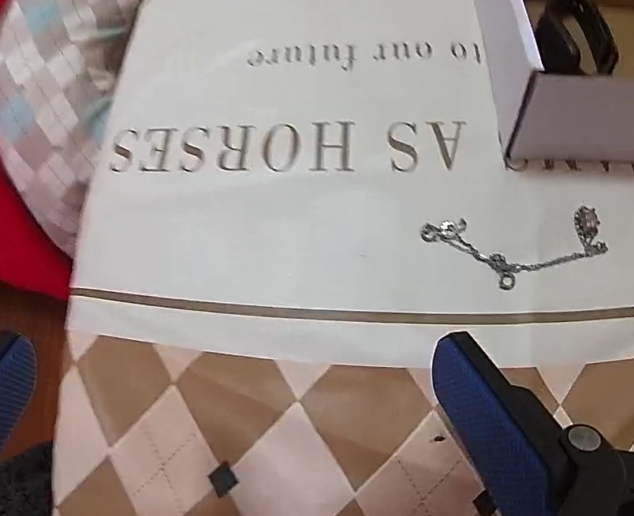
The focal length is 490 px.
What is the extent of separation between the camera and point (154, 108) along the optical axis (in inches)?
10.87

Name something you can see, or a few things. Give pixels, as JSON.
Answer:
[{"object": "black band", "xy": [576, 37]}]

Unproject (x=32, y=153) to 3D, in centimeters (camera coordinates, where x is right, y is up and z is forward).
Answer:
(-21.1, 7.5, 31.1)

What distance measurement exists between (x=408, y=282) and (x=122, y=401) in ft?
0.498

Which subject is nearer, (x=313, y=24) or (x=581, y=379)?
(x=581, y=379)

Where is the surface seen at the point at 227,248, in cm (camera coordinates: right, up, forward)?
(-4.5, 0.4, 24.2)

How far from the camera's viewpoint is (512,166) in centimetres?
23.3

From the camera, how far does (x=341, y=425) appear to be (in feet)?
0.687

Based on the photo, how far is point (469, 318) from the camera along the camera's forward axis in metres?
0.215

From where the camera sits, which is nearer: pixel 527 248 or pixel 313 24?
pixel 527 248

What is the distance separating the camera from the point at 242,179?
0.253m

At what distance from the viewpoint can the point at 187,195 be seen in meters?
0.254

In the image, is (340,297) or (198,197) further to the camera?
(198,197)

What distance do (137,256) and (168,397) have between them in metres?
0.078

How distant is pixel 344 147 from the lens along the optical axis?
0.818 ft

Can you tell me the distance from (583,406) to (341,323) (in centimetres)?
12.5

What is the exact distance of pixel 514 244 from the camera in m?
0.222

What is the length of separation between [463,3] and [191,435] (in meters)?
0.292
